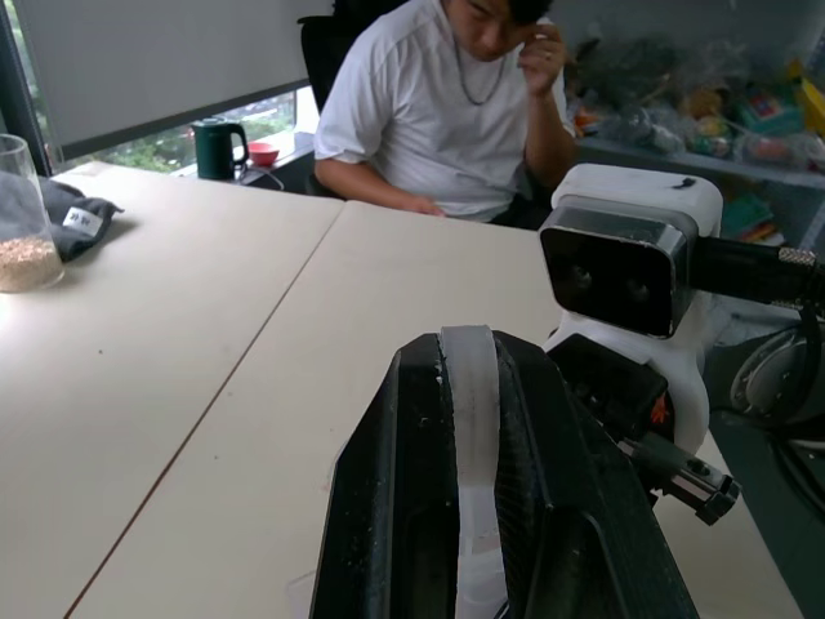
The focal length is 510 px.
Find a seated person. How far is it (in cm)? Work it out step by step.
Position in the image: (451, 103)
Edge pixels: (321, 114), (565, 114)
Span in the image = 565 - 321 = 244 px
True span: about 49.3 cm
Distance = focal length * true span / span in the image = 510 * 49.3 / 244 = 103.0 cm
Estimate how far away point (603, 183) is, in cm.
15.3
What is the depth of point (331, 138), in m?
0.982
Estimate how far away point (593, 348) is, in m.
0.172
